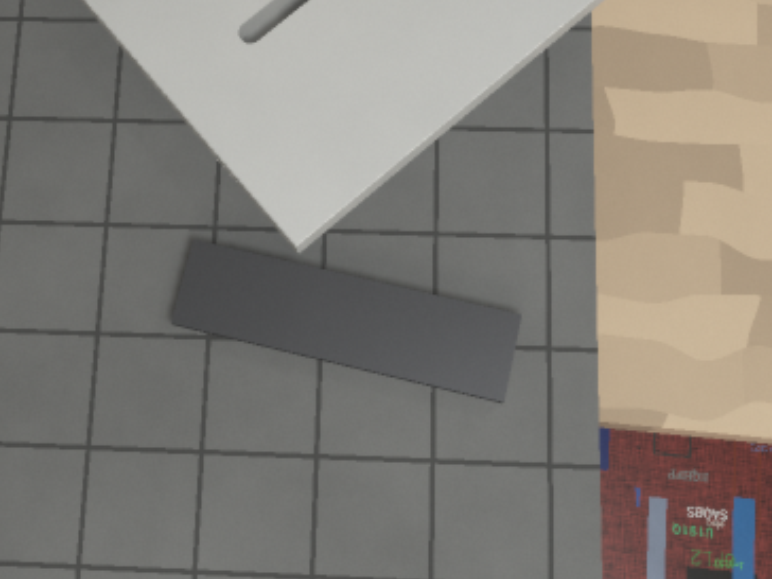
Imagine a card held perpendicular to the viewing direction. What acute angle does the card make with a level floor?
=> About 10°.
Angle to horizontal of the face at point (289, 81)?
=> About 0°.
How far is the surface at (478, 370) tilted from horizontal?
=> About 0°.
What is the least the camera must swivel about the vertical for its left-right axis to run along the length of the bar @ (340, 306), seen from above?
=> About 13°.
